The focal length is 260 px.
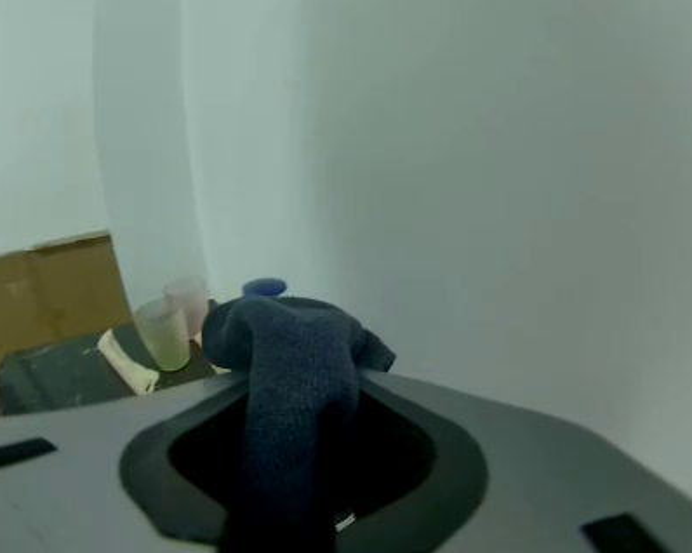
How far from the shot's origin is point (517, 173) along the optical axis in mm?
104

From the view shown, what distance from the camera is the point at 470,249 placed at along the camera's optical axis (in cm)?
13.5

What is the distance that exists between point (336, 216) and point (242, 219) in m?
0.201

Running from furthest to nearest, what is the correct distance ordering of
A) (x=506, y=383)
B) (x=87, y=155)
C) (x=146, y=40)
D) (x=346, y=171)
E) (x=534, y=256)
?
(x=87, y=155), (x=146, y=40), (x=346, y=171), (x=506, y=383), (x=534, y=256)

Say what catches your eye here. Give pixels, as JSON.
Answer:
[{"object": "dark cloth", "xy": [287, 374]}]

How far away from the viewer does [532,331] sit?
0.122 metres

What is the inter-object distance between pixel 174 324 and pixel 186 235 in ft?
0.905

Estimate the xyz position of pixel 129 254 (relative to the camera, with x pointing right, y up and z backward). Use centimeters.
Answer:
(-46.8, 3.5, -45.5)

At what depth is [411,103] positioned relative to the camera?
127 millimetres

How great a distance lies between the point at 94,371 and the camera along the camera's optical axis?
0.316 metres

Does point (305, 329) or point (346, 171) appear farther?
point (346, 171)

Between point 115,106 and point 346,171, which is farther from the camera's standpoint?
point 115,106

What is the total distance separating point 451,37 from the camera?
0.096 meters

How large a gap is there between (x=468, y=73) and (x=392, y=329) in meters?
0.167

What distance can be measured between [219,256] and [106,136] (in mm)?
352

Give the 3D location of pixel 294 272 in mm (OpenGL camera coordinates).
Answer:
(-55, 4, -279)

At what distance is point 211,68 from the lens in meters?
0.296

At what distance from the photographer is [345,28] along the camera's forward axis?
0.132 m
